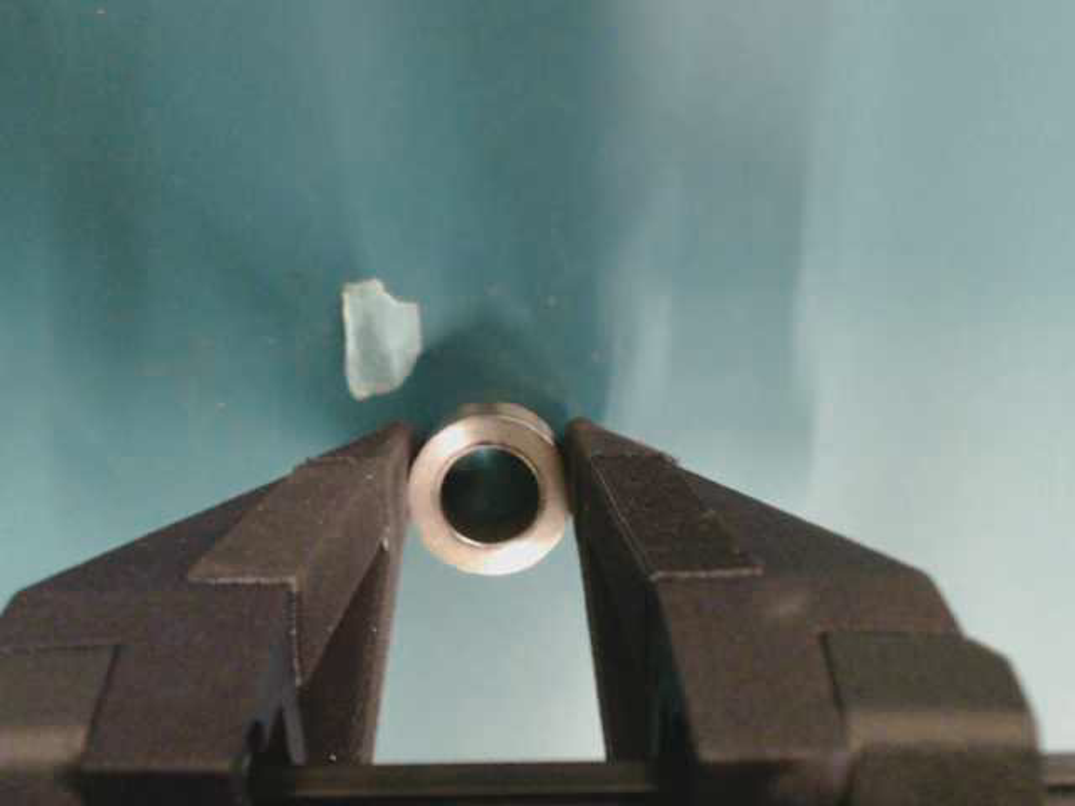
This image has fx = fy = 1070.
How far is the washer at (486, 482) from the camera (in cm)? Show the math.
Real size ≈ 2.8 cm
Edges: (476, 405), (498, 575)
Apparent size = √((498 − 476)² + (575 − 405)²) = 171 px
Distance from the camera = focal length × real size / apparent size = 1070 × 2.8 / 171 = 17.5 cm
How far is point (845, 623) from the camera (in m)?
0.090
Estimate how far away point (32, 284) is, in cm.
17.8
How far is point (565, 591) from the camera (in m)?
0.194
